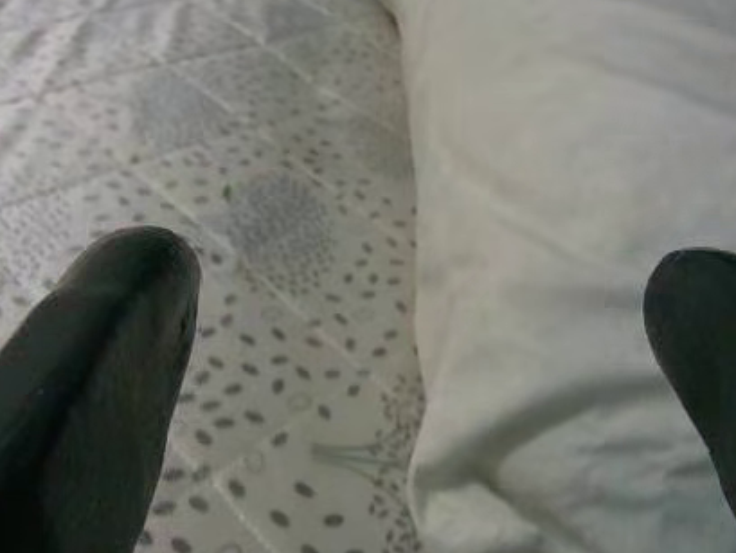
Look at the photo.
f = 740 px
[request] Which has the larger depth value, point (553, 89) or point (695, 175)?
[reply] Point (553, 89)
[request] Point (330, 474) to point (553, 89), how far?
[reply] 19.7 cm
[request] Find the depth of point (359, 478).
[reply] 32.1 cm
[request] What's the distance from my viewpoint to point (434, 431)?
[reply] 27.4 cm
